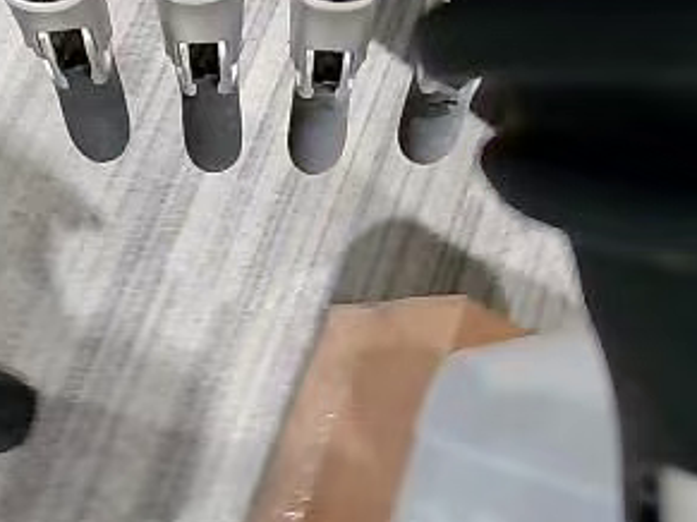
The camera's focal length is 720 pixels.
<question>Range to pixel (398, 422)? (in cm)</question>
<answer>about 50.4 centimeters</answer>
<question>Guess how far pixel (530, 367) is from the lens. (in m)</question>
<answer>about 0.428 meters</answer>
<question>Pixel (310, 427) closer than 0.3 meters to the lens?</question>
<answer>no</answer>
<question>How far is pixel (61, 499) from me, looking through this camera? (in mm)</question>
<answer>about 532 millimeters</answer>
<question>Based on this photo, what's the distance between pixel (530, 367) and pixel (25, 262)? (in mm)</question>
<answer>about 372 millimeters</answer>
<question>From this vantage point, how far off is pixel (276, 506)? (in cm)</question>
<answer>about 57.3 centimeters</answer>
